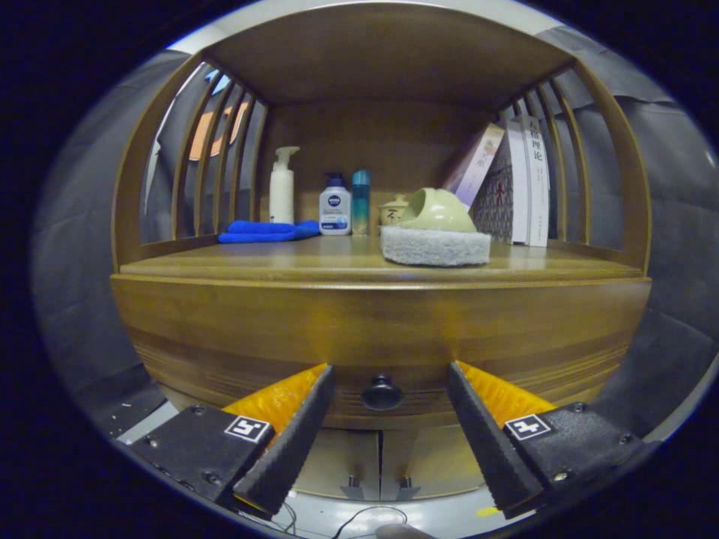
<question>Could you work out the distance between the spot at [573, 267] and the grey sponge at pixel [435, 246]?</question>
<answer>4.7 in</answer>
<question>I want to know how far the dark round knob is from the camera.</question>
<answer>It's roughly 5.1 in from the lens.</answer>
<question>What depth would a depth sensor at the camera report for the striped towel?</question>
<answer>I can't answer that: there isn't a striped towel in the photo.</answer>
